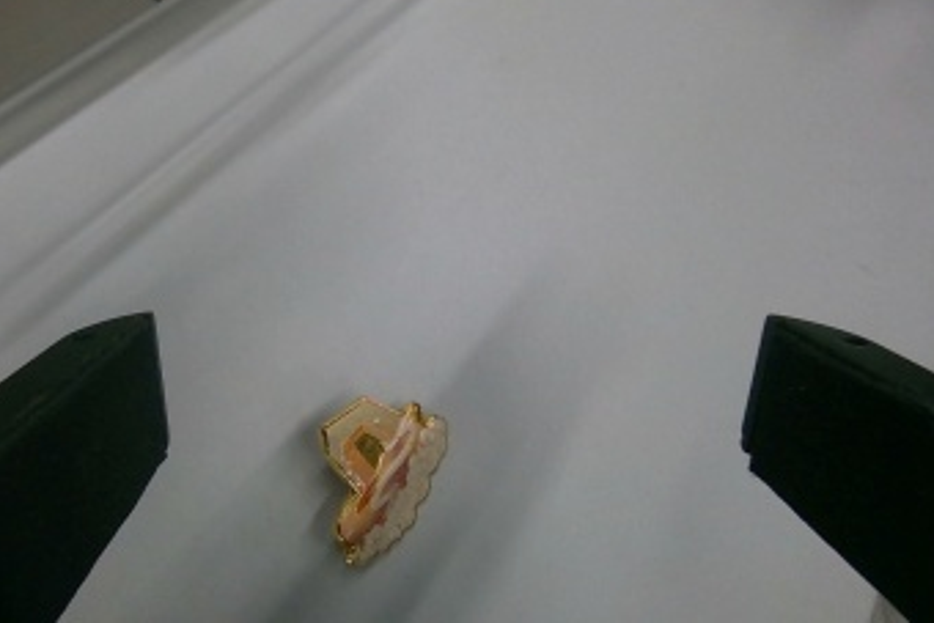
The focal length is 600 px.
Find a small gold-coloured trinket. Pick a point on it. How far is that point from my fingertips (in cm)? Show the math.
Where the fingertips would meet: at (452, 333), depth: about 11.4 cm
Small gold-coloured trinket: at (383, 443), depth: about 13.7 cm
Ahead = object depth - fingertip depth = 13.7 - 11.4 = 2.3 cm
Right of the fingertips: about -1.4 cm
Down from the fingertips: about 2.7 cm
Straight-line distance = sqrt(ahead^2 + right^2 + down^2) = sqrt(2.3^2 + (-1.4)^2 + 2.7^2) = 3.8 cm
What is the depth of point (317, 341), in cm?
15.5
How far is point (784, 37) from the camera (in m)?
0.244
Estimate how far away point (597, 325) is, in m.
0.174
